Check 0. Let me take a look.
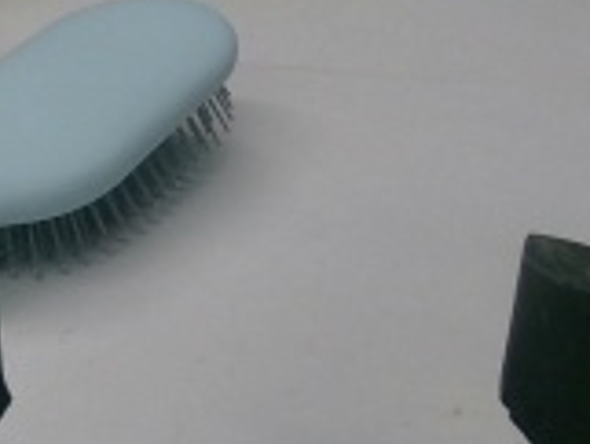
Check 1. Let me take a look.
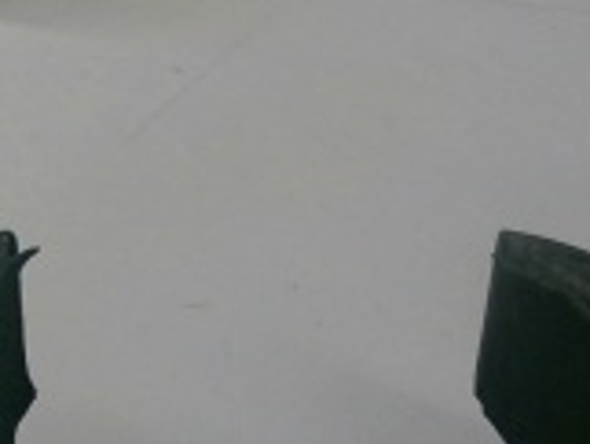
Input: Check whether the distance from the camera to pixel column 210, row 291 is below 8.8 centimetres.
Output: no
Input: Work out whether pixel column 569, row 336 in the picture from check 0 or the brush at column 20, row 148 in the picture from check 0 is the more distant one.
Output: the brush at column 20, row 148 in the picture from check 0
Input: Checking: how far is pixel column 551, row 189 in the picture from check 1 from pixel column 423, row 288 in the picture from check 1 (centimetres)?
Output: 5.3 centimetres
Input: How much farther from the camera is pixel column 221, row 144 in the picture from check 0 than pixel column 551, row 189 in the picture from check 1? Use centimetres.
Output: 6.0 centimetres
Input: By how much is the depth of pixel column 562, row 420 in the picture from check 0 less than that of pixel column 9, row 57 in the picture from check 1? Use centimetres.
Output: 20.2 centimetres
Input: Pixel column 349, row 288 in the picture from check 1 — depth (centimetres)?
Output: 19.2 centimetres
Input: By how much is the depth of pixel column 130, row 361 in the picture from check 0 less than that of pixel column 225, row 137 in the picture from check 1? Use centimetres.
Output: 5.3 centimetres
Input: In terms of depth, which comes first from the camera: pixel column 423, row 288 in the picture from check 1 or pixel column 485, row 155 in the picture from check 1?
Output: pixel column 423, row 288 in the picture from check 1
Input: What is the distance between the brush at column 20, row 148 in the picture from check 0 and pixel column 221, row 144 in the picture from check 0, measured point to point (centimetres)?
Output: 9.1 centimetres
